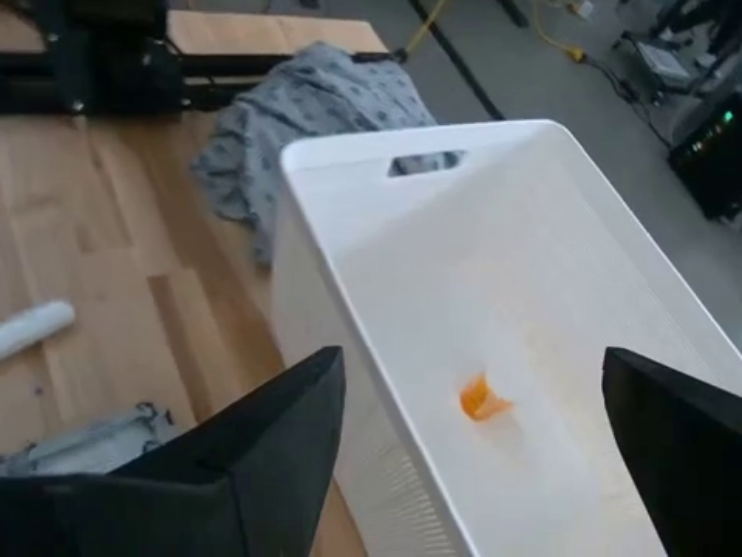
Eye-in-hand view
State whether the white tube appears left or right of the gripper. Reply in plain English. Easy: left.
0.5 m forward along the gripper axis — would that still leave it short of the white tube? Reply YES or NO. NO.
